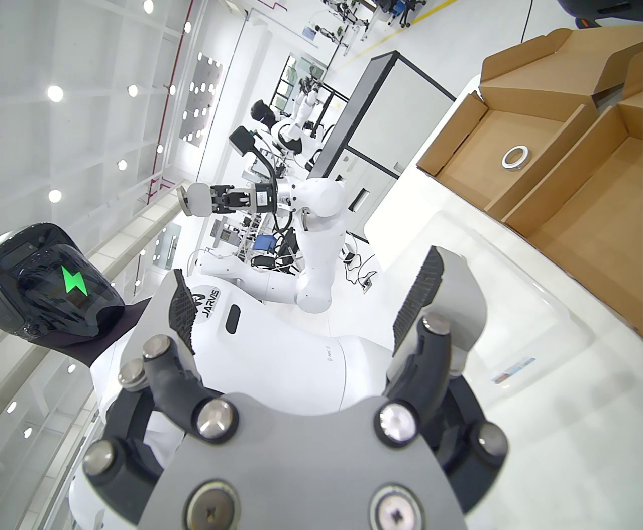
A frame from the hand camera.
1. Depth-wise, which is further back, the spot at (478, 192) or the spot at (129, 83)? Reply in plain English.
That's the spot at (129, 83).
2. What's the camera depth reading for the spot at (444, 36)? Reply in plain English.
8 feet or so.
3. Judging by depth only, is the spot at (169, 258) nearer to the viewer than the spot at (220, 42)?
no
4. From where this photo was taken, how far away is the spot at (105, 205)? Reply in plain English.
The camera is 13 feet from the spot at (105, 205).
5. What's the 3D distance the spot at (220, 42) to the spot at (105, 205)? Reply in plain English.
approx 12 feet
